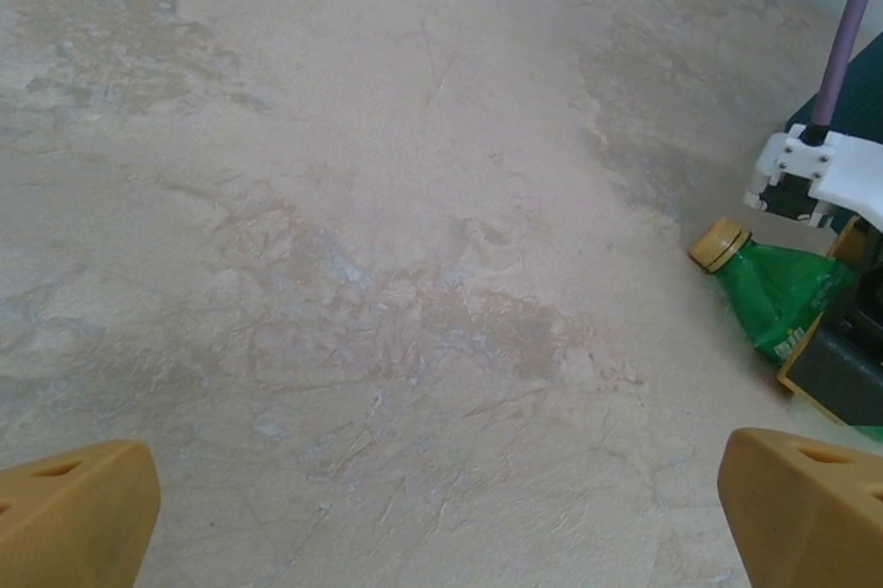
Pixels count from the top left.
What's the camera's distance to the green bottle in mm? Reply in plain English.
Roughly 311 mm.
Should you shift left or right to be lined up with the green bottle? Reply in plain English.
My answer: right.
